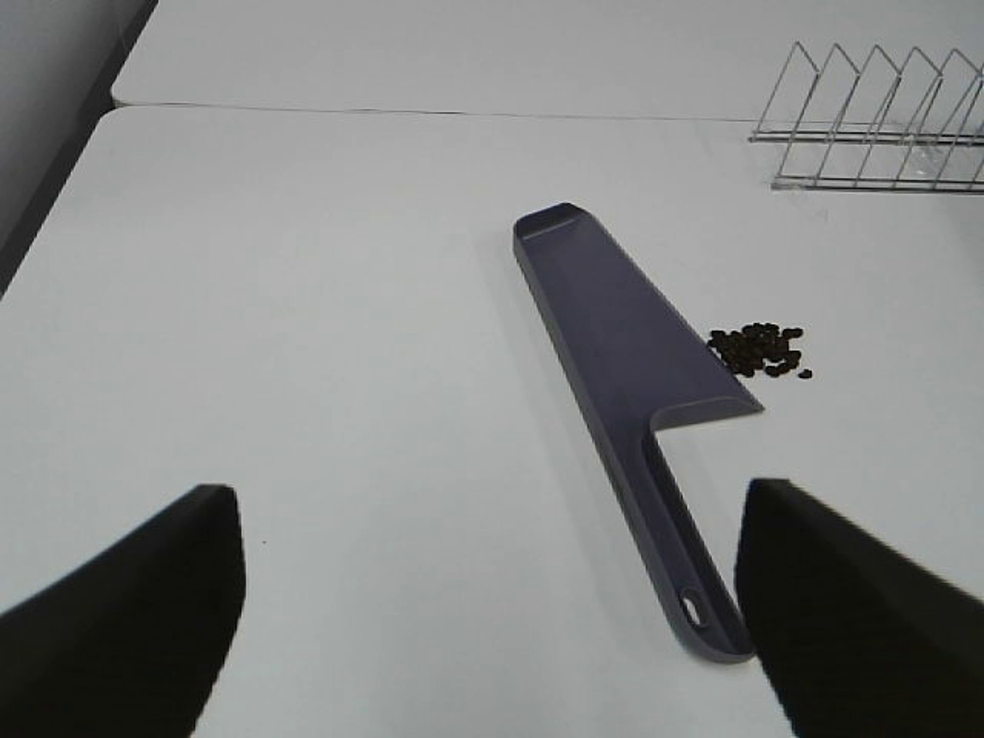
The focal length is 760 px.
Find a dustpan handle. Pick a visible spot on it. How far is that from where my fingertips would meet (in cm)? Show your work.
Where the fingertips would meet: at (488, 534), depth ≈ 12.1 cm
Dustpan handle: at (683, 578), depth ≈ 38.0 cm
Ahead = object depth - fingertip depth = 38.0 - 12.1 = 25.9 cm
Right of the fingertips ≈ 9.7 cm
Down from the fingertips ≈ 9.0 cm
Total distance = √(ahead² + right² + down²) = √(25.9² + 9.7² + 9.0²) = 29.1 cm
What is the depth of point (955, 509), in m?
0.424
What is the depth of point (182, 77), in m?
0.658
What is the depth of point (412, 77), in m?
0.685
